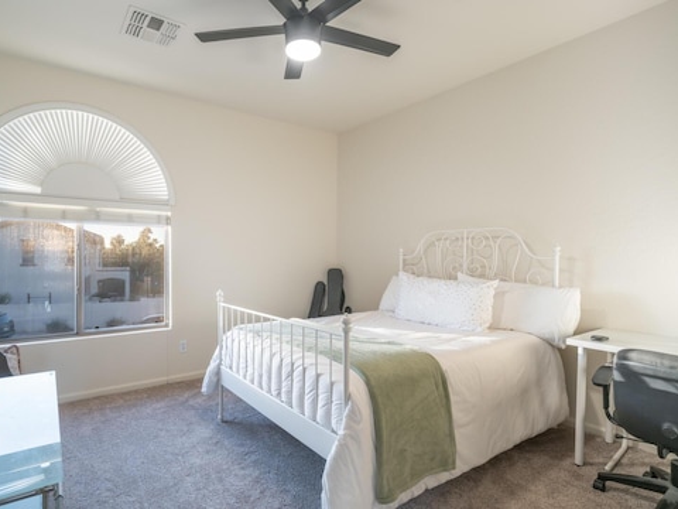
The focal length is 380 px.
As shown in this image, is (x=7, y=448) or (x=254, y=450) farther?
(x=254, y=450)

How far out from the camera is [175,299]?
349cm

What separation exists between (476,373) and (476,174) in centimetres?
190

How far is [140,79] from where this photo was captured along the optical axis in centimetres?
314

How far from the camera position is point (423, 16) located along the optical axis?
2.44 meters

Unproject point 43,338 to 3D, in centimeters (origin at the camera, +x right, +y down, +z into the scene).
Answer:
(-248, 70, 290)

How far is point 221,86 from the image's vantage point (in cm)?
333

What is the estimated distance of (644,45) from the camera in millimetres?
2590

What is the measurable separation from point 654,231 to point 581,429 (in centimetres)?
131

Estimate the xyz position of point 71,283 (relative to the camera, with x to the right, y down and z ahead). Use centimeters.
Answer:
(-235, 25, 307)

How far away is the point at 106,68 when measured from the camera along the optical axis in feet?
9.58

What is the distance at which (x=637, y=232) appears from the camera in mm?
2633

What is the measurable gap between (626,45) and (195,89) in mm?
3283

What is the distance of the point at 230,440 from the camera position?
2.45 m

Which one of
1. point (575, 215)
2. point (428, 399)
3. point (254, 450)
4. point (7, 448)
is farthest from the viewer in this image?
point (575, 215)

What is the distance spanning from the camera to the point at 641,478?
204cm

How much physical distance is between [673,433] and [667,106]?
1930mm

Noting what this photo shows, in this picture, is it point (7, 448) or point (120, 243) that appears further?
point (120, 243)

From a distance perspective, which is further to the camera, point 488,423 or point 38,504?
point 488,423

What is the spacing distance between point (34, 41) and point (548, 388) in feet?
14.2

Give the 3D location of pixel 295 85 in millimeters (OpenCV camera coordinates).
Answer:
(-404, -1528, 3370)

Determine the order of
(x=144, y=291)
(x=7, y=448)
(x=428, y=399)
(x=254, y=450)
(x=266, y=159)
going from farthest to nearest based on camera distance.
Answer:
(x=266, y=159)
(x=144, y=291)
(x=254, y=450)
(x=428, y=399)
(x=7, y=448)

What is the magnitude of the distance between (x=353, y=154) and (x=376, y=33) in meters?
2.01
